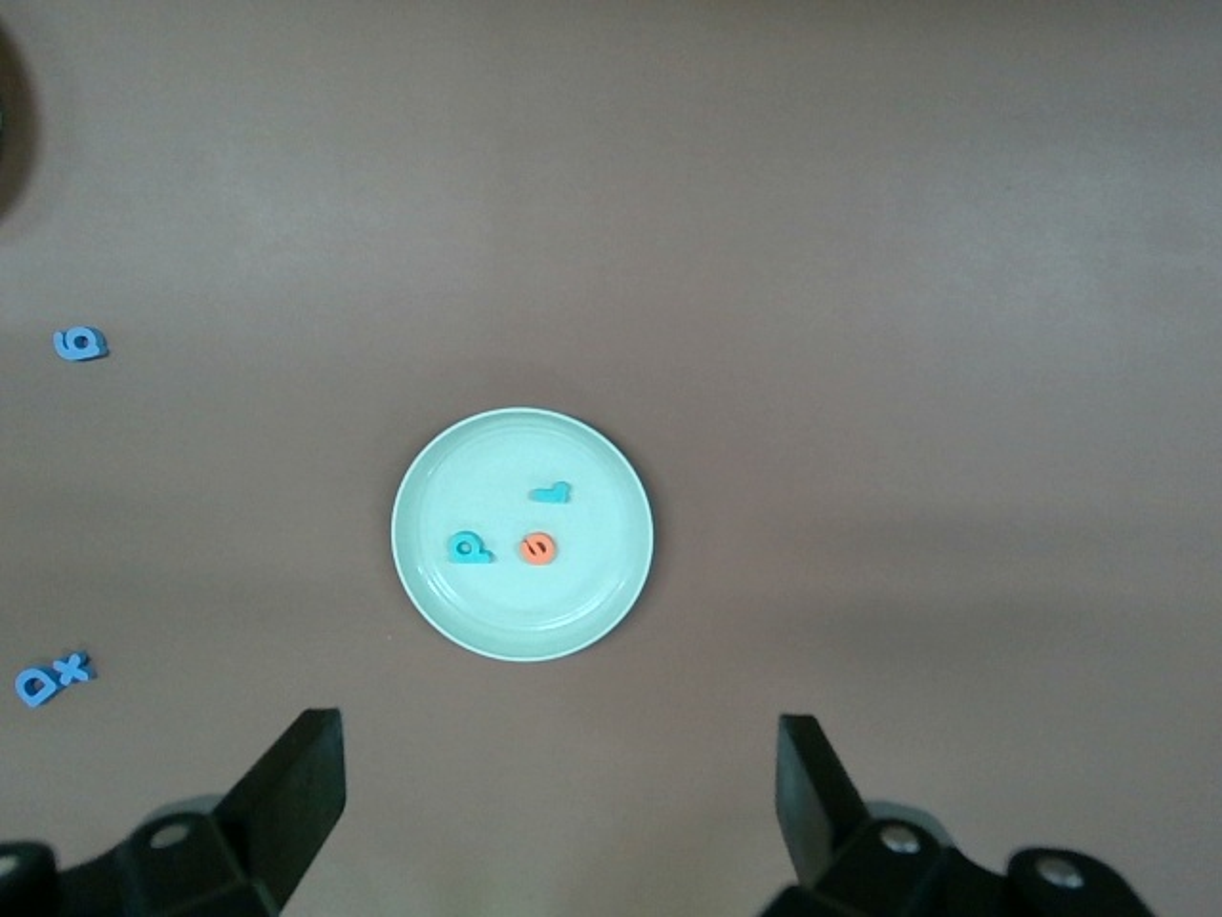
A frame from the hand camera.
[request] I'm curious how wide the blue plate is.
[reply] 19.8 cm.
